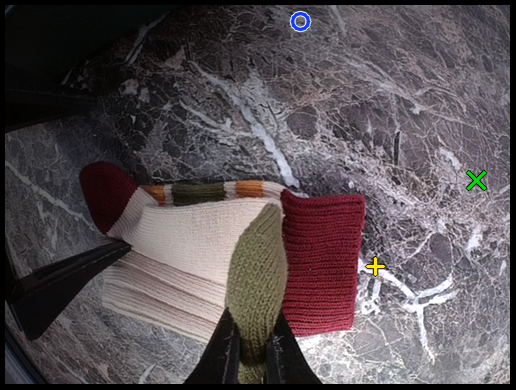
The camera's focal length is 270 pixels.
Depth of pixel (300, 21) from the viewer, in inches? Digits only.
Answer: 5.0
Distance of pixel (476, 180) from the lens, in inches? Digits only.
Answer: 4.3
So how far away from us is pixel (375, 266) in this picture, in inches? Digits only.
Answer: 4.9
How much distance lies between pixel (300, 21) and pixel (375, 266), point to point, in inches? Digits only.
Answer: 5.4
